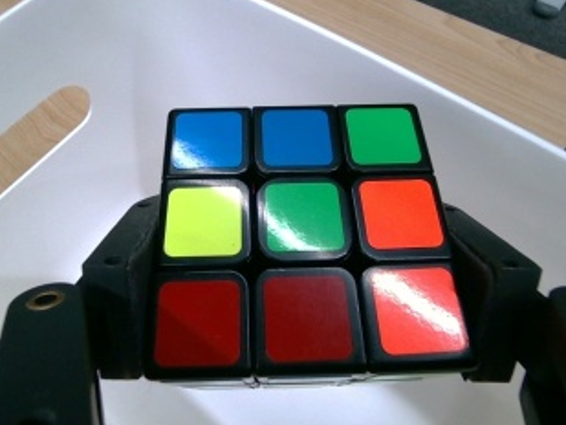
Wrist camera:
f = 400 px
<question>Which sits closer to the camera, point (304, 367) or point (54, 248), in this frame?</question>
<answer>point (304, 367)</answer>
<question>nearer the camera? point (97, 305) or point (502, 209)</question>
<answer>point (97, 305)</answer>
<question>What's the camera depth reading for point (543, 350) in mm? Just the number.</question>
<answer>68</answer>
<question>Compute the norm of the vector from point (97, 305) to point (54, 413). Report lengths in mm. Just the number.</question>
<answer>24</answer>
<question>Who is nearer to the camera, point (54, 413) or point (403, 317)?</question>
<answer>point (54, 413)</answer>
